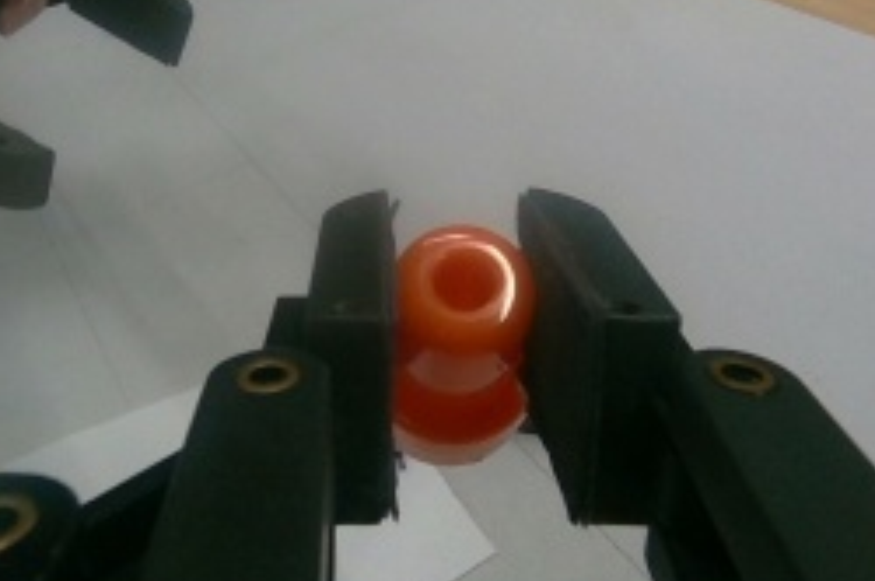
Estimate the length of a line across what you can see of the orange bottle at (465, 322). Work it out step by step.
Real size ~ 3.1 cm
Edges: (460, 464), (469, 226)
Size in the image = sqrt((469 - 460)**2 + (464 - 226)**2) = 238 px
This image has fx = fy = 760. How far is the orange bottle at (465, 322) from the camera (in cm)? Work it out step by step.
Depth = focal length * real size / size in the image = 760 * 3.1 / 238 = 9.9 cm
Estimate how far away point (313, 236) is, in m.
0.306
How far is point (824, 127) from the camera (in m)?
0.330
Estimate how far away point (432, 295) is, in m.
0.092
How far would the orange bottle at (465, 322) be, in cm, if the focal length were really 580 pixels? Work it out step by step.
Depth = focal length * real size / size in the image = 580 * 3.1 / 238 = 7.6 cm
